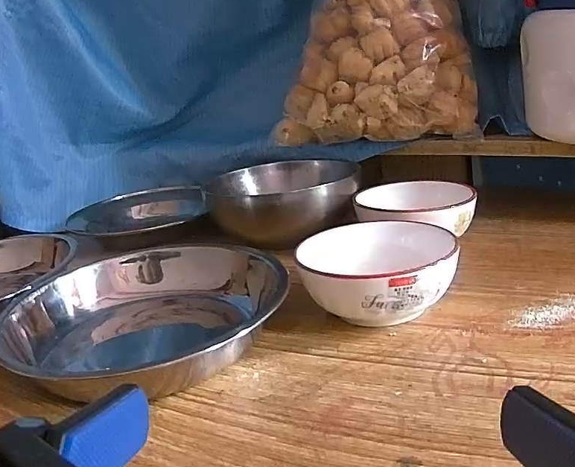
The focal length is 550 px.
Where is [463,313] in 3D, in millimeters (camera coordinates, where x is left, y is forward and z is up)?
(-96, 287, -43)

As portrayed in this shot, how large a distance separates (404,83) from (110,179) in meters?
0.352

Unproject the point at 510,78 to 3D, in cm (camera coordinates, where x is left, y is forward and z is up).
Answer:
(-18.9, 43.3, 13.5)

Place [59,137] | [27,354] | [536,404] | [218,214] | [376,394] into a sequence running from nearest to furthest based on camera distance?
[536,404], [376,394], [27,354], [218,214], [59,137]

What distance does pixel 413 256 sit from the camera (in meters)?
0.326

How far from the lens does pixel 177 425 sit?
8.78 inches

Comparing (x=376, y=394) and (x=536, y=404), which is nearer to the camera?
(x=536, y=404)

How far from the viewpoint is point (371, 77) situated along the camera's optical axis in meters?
0.420

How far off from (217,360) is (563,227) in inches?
11.70

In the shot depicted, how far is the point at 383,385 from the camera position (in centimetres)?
23.4

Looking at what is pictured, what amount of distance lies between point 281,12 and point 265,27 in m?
0.025

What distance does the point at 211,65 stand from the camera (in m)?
0.575

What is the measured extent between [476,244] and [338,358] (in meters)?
0.175

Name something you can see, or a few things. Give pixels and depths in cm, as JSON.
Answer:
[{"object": "larger shallow steel plate", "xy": [139, 319], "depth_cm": 31.4}]

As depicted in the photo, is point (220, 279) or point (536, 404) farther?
point (220, 279)

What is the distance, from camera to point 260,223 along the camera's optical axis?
40.3cm

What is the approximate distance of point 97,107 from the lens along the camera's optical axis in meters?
0.570

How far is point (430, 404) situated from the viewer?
214mm
